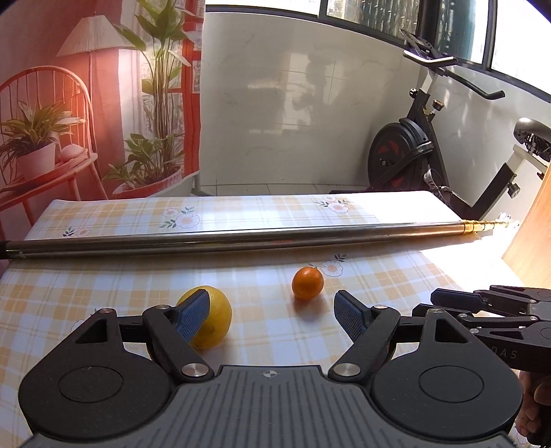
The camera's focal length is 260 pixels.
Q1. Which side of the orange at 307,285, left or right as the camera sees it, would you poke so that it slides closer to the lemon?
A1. right

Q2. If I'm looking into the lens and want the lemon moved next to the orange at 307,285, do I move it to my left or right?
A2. left

